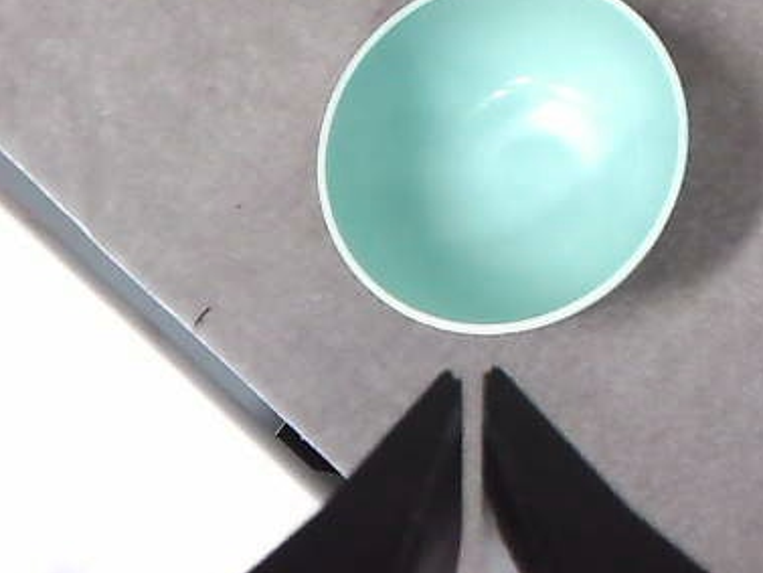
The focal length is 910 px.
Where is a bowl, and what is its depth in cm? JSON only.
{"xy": [502, 152], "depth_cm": 34.4}
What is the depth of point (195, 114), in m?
0.390
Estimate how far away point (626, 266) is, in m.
0.286
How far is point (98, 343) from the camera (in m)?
0.371
